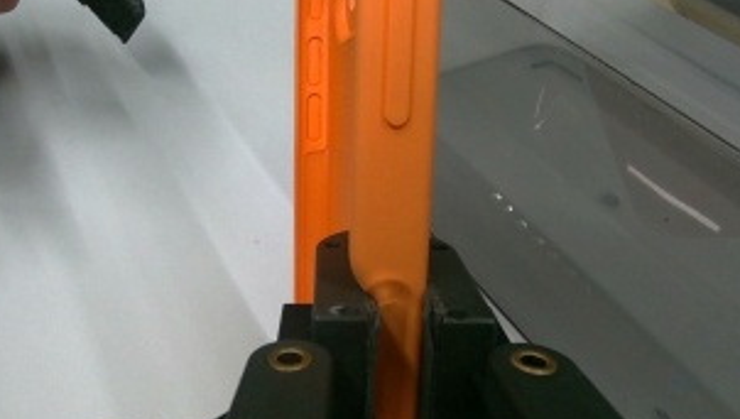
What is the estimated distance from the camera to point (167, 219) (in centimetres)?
21.0

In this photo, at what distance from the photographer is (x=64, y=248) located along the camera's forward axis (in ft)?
0.638

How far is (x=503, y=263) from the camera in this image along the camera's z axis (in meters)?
0.212

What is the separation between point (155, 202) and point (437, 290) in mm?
168

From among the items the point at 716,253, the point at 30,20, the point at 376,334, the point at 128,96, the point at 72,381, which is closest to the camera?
the point at 376,334

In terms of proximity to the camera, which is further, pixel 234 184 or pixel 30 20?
pixel 30 20

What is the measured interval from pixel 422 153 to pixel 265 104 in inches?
8.11

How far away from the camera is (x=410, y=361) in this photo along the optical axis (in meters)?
0.079

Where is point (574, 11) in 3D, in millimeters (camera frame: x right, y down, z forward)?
(132, -128, 362)

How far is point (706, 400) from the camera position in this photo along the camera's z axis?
18.1 cm

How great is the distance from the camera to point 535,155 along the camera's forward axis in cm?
25.9

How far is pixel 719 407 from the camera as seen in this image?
0.591 feet

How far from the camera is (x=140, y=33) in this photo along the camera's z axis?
11.81 inches

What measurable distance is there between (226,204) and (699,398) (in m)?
0.184

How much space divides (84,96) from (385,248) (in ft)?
0.786

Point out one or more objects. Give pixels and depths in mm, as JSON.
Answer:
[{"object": "box wall", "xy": [640, 246], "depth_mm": 226}, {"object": "case", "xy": [373, 126], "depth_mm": 73}]

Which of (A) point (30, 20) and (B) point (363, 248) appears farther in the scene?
(A) point (30, 20)

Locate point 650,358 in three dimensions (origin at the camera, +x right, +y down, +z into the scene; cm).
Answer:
(9.7, 5.2, 19.0)
